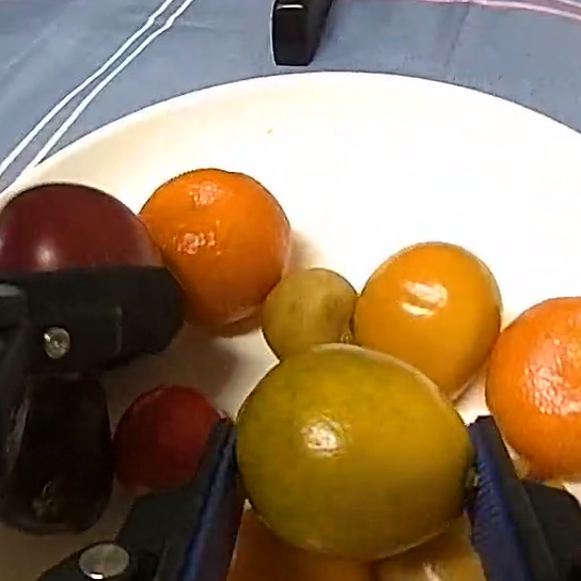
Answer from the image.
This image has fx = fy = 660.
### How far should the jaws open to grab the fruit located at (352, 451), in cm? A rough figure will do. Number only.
4

